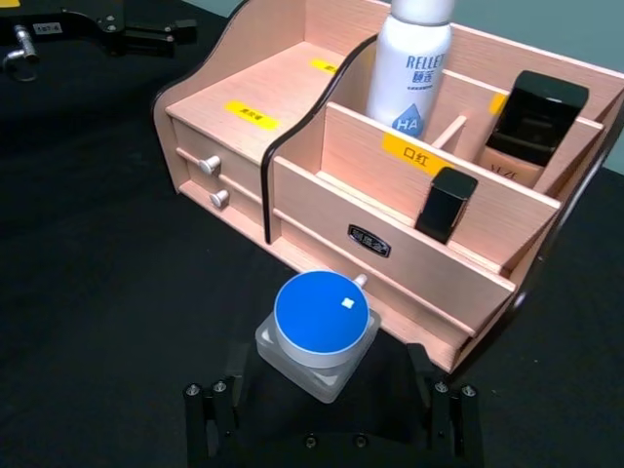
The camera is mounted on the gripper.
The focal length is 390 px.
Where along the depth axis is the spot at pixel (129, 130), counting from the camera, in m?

0.409 m

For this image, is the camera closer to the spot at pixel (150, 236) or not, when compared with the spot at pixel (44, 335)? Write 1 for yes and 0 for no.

0

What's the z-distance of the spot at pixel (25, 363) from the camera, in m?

0.244 m

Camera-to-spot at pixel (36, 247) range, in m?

0.303 m

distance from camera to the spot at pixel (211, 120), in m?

0.286 m

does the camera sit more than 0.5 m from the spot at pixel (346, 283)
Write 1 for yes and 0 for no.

0

